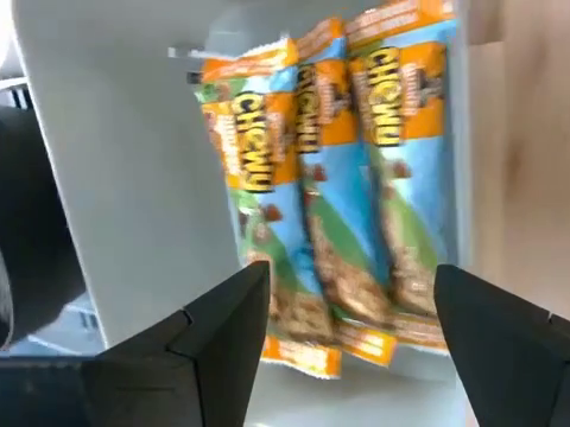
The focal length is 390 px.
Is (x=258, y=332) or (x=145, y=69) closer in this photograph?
(x=258, y=332)

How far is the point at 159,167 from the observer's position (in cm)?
18.9

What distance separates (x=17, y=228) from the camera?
0.539 feet

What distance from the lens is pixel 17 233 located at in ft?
0.539

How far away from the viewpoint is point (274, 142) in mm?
119

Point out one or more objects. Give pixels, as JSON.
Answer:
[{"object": "clear plastic bin", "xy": [121, 178]}]

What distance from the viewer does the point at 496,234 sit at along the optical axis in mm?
146

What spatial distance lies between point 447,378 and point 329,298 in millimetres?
88

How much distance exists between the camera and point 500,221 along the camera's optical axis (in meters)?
0.144

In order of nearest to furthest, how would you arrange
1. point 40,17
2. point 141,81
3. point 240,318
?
point 240,318 → point 40,17 → point 141,81

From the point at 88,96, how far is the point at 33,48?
0.90 inches

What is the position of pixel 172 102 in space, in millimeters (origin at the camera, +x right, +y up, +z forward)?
(-53, 53, 192)

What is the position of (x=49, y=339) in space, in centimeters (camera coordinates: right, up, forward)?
(-17.6, -9.5, 30.6)

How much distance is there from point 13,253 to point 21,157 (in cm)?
4.2

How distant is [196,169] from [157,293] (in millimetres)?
65

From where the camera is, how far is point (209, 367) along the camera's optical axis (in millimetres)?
64

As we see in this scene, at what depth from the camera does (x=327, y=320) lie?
12.9 centimetres

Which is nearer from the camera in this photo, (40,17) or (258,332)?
(258,332)
